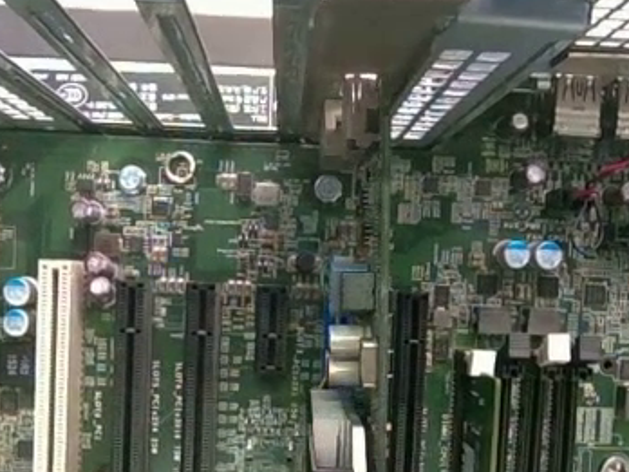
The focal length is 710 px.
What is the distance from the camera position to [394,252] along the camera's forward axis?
0.708ft

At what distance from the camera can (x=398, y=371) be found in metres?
0.21

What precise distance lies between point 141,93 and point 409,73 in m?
0.07

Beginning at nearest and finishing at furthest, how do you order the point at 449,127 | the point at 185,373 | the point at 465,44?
1. the point at 465,44
2. the point at 449,127
3. the point at 185,373

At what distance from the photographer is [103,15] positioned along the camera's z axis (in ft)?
0.39

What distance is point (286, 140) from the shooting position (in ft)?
0.70

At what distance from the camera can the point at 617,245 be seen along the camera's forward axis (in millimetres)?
218

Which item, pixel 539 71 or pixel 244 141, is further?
pixel 244 141

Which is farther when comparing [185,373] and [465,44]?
[185,373]

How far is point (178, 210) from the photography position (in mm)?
214

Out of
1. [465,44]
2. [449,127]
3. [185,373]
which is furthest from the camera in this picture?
[185,373]

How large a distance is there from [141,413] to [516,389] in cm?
11.2

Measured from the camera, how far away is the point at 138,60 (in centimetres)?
14.3

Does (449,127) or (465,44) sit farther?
(449,127)

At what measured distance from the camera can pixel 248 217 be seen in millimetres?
214

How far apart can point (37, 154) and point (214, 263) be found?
0.06 metres

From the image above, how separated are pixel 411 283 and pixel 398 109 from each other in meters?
0.07

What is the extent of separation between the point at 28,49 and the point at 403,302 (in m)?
0.12

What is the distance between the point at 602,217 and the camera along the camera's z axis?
21.7 cm

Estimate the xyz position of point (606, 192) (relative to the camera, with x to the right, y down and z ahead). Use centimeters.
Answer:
(8.7, -1.3, 21.4)

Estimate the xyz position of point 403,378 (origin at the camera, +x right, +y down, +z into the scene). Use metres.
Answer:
(0.027, 0.043, 0.211)

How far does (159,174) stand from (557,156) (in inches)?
4.69

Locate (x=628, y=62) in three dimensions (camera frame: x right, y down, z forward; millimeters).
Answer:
(81, -45, 188)
